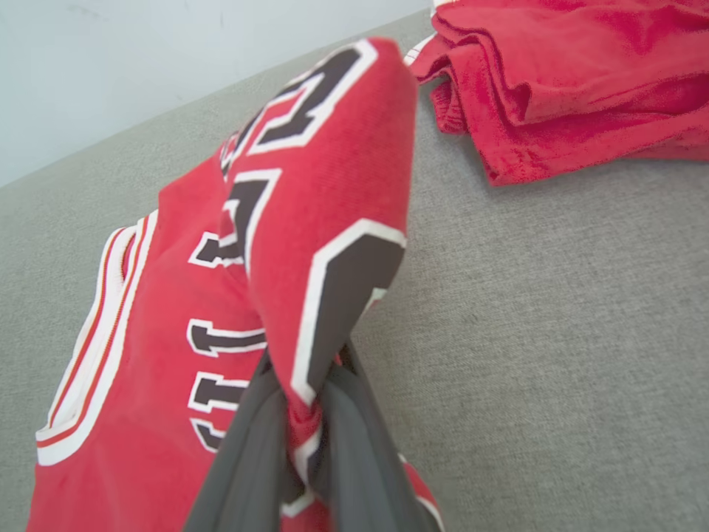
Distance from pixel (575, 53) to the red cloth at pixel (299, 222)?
0.179 m

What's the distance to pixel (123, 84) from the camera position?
0.542 m

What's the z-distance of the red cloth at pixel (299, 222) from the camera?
0.078 m

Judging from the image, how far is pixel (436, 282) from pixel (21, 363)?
0.293 m

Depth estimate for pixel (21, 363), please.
0.231 m

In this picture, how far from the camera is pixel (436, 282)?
0.182 m

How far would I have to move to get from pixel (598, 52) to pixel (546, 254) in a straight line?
0.102 m

